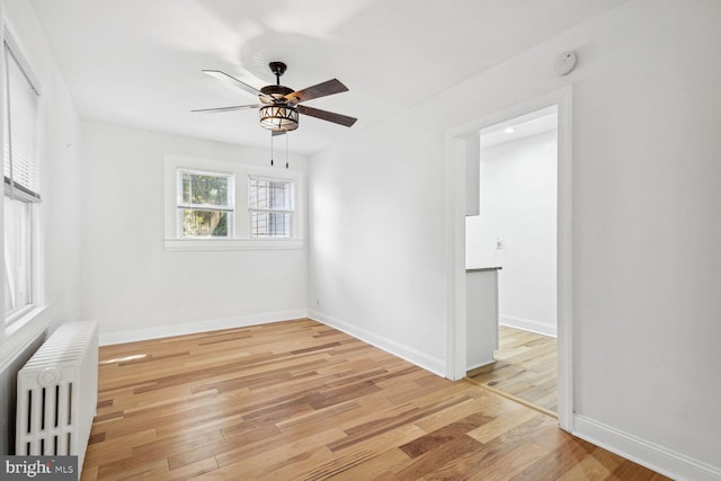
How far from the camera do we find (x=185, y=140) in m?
4.69

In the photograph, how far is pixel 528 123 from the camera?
14.1ft

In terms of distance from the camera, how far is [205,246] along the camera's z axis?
4.81 m

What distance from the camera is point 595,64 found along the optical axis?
2.21 m

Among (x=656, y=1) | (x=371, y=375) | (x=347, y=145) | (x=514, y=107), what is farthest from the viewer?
(x=347, y=145)

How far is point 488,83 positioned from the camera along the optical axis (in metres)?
2.86

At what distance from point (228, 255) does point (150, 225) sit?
100cm

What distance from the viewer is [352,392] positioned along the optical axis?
9.70 feet

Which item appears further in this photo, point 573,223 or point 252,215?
point 252,215

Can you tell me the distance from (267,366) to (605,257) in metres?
2.96

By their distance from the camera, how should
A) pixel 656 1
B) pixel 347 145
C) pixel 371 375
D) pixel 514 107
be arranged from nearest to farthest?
pixel 656 1, pixel 514 107, pixel 371 375, pixel 347 145

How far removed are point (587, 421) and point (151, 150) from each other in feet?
16.6

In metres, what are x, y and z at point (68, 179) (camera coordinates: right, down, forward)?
(-2.56, -0.53, 3.19)

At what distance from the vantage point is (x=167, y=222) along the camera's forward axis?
4.57 meters

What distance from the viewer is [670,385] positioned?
1920 millimetres

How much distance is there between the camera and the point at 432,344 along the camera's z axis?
3424mm

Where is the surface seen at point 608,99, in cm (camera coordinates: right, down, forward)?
(147, -83, 215)

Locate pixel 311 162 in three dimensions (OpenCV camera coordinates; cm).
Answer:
(-76, -120, 561)

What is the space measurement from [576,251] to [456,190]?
115 cm

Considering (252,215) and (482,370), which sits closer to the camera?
(482,370)

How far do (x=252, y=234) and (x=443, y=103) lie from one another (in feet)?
10.5

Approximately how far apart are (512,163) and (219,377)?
448 centimetres
